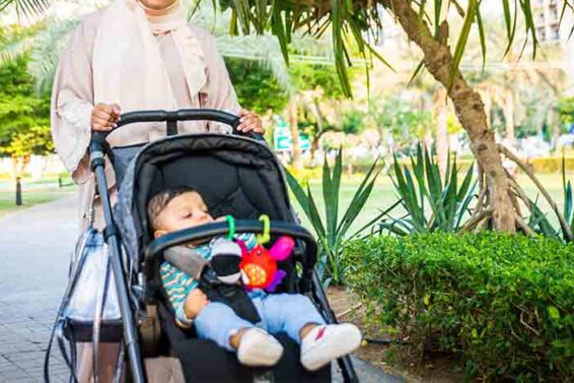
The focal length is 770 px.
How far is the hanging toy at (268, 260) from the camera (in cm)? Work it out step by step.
Edge pixels: (234, 241), (295, 241)
Actual span ≈ 20.4 cm
Span in the image = 295 - 234 = 61 px
Depth = focal length * actual span / span in the image = 770 * 20.4 / 61 = 257.5 cm
